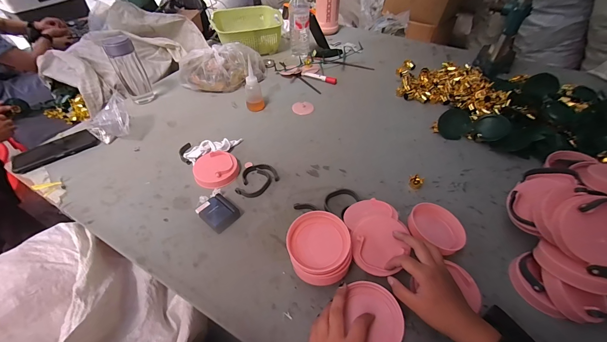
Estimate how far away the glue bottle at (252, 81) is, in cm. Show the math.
Edge pixels: (247, 55), (261, 110)
Physical span ≈ 15.3 cm
Span in pixels = √((261 − 247)² + (110 − 55)²) = 57 px
Focal length ≈ 270 px
Depth = focal length × physical span / span in pixels = 270 × 15.3 / 57 = 72.5 cm
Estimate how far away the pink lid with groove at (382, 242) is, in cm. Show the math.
Edge pixels: (380, 214), (380, 276)
Physical span ≈ 10.0 cm
Span in pixels = 276 − 214 = 62 px
Depth = focal length × physical span / span in pixels = 270 × 10.0 / 62 = 43.5 cm
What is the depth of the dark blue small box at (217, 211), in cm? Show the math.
Edge pixels: (206, 201), (232, 223)
Physical span ≈ 6.6 cm
Span in pixels = √((232 − 206)² + (223 − 201)²) = 34 px
Depth = focal length × physical span / span in pixels = 270 × 6.6 / 34 = 52.4 cm
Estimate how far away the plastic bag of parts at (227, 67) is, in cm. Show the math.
Edge pixels: (178, 74), (264, 64)
Physical span ≈ 26.9 cm
Span in pixels = √((264 − 178)² + (74 − 64)²) = 87 px
Depth = focal length × physical span / span in pixels = 270 × 26.9 / 87 = 83.5 cm
